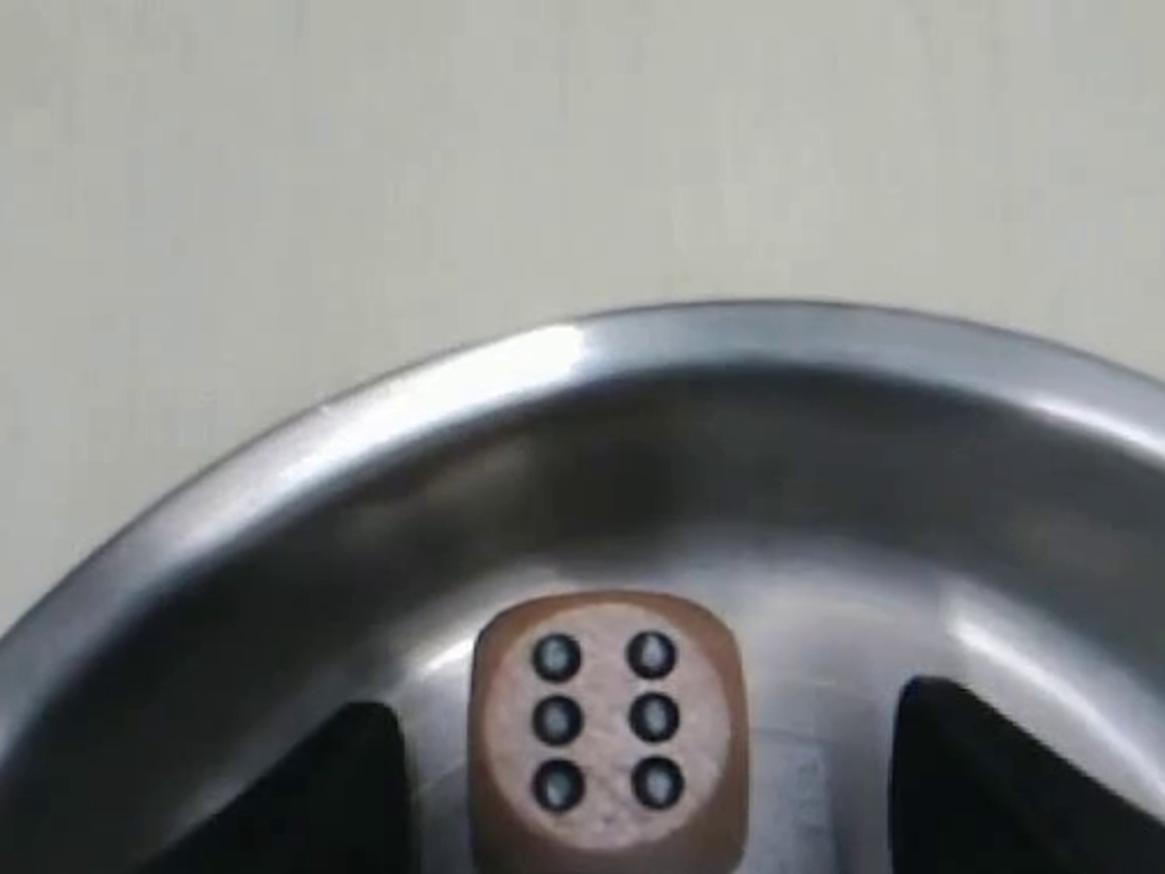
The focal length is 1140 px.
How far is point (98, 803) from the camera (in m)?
0.12
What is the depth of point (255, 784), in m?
0.10
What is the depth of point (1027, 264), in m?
0.17
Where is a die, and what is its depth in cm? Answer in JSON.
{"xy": [609, 715], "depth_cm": 11.8}
